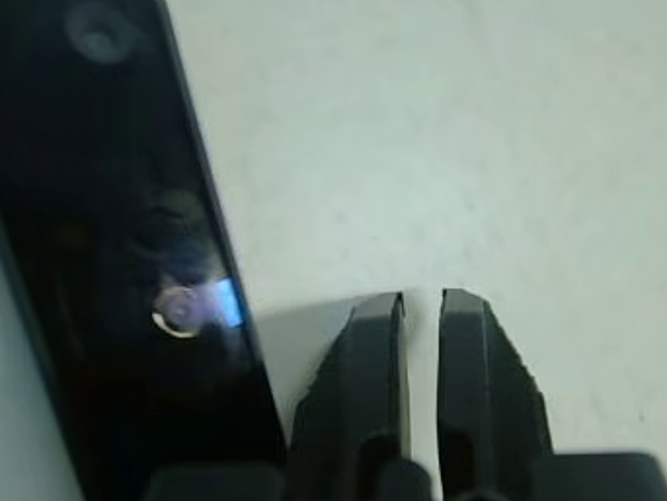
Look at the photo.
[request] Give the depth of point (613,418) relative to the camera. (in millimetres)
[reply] 143
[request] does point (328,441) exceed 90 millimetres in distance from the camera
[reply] No.
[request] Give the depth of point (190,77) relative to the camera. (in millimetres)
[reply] 104
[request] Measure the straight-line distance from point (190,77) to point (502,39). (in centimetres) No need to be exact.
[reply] 7
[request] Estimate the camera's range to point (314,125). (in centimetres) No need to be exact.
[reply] 11
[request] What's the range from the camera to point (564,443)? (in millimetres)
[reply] 136
